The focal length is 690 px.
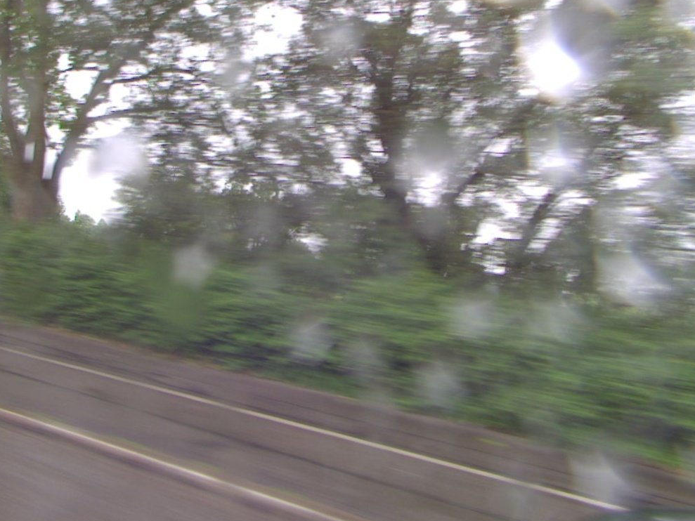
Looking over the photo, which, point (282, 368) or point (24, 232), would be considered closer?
point (282, 368)

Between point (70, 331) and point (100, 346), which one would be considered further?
point (70, 331)

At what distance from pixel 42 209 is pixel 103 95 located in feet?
12.0

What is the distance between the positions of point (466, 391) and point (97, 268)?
6.06 m

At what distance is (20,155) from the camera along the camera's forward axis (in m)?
14.7

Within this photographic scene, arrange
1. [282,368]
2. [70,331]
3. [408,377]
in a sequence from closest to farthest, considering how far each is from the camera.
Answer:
[408,377] < [282,368] < [70,331]

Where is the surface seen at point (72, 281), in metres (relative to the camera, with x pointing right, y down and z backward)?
(-4.44, 0.34, -10.76)

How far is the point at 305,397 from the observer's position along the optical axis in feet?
27.4

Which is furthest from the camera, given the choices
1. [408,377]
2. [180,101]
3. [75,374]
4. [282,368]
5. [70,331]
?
[180,101]

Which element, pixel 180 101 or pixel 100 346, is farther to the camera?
pixel 180 101

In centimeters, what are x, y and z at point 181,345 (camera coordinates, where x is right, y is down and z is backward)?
(-247, 122, -1006)

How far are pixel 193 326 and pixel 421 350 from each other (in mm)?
3365

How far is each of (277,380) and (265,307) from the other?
97 cm

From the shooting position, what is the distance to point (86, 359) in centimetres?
871

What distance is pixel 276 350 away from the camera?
9.37 metres

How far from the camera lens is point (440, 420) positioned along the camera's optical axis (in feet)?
26.3

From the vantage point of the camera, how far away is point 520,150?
8.81 m

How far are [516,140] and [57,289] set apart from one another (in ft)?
24.2

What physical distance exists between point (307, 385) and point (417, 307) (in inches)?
67.3

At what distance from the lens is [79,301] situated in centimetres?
1057

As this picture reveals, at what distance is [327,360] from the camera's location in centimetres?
874

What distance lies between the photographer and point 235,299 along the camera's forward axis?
9.42 meters

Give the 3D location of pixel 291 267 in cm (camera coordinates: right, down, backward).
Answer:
(-84, 10, -1013)
